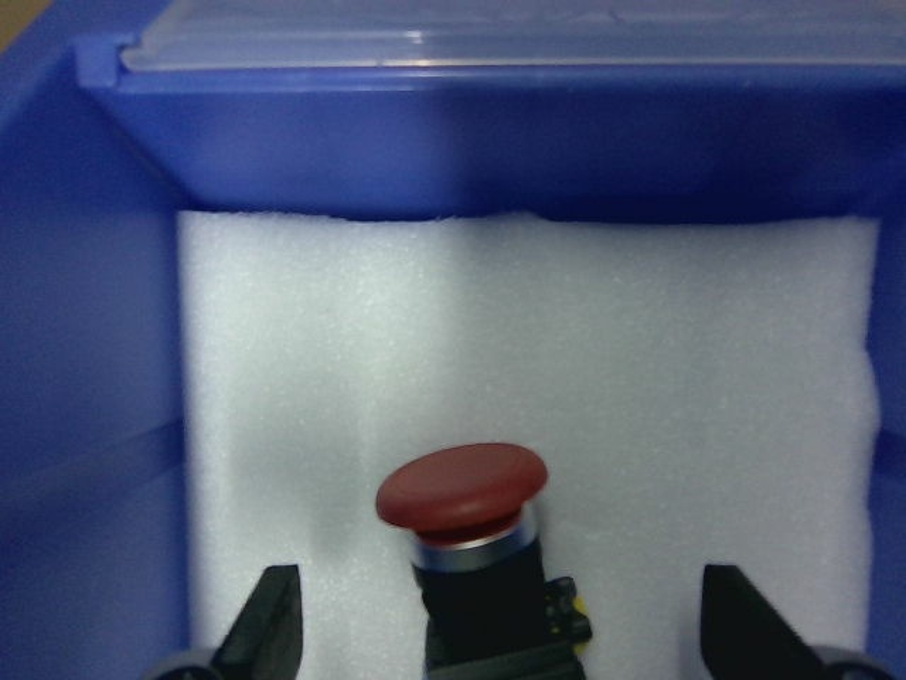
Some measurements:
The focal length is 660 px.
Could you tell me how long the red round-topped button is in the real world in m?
0.04m
